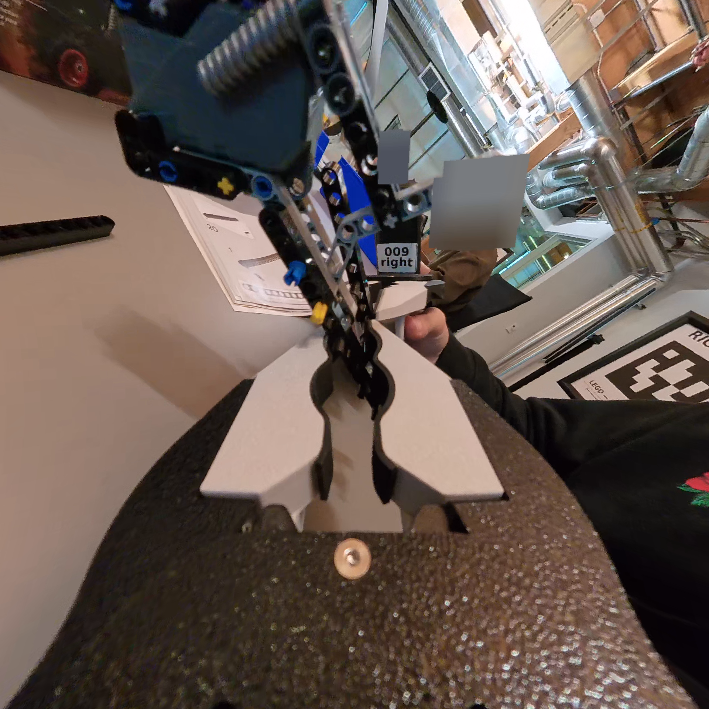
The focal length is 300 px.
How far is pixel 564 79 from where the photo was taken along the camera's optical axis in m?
2.672

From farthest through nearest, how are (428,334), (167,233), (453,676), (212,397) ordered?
(428,334)
(167,233)
(212,397)
(453,676)

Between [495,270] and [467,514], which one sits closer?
[467,514]

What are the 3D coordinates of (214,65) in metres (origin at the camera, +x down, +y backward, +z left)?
(-0.063, -0.065, 0.031)

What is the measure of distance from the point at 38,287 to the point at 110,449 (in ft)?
0.247

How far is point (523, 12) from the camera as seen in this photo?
8.433ft

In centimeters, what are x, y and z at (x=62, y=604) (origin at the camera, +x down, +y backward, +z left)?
(6.7, -8.0, 7.9)

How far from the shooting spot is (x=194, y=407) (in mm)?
144

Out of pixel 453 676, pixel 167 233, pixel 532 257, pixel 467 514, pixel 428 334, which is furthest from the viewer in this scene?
pixel 532 257

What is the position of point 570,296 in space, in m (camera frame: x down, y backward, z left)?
(-0.719, -3.679, -2.670)

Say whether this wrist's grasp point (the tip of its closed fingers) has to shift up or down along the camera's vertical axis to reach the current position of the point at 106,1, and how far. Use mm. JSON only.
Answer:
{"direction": "up", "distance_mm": 211}

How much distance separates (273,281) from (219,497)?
23.7 centimetres

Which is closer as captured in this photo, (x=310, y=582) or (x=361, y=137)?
(x=310, y=582)

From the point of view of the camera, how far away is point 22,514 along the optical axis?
0.084 metres

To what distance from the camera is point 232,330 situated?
19.7 centimetres

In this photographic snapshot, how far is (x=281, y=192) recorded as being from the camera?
8.2cm

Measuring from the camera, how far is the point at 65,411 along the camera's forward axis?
0.105 metres

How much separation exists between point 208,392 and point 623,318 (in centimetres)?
432.9

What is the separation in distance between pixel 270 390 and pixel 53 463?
0.074m

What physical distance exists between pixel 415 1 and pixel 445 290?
5.980 m

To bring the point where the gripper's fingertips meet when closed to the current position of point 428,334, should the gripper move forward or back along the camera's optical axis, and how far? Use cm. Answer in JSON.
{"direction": "forward", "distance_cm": 10.4}

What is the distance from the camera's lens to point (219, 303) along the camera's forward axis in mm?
204

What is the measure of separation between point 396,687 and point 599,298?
14.377ft

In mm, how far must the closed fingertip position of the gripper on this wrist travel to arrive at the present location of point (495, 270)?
5127

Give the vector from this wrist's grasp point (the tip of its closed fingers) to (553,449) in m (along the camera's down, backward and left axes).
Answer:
(0.132, -0.215, -0.246)

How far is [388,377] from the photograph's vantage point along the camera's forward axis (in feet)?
0.323

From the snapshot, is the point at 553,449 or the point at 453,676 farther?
the point at 553,449
